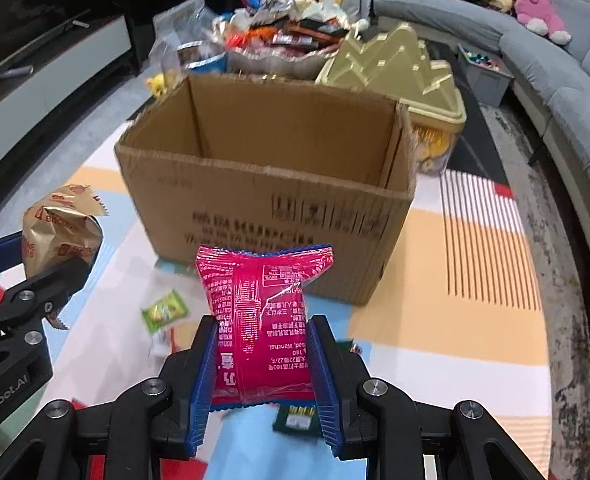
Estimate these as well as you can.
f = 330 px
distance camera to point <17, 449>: 4.0 cm
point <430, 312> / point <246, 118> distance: 28.3 cm
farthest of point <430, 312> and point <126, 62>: point <126, 62>
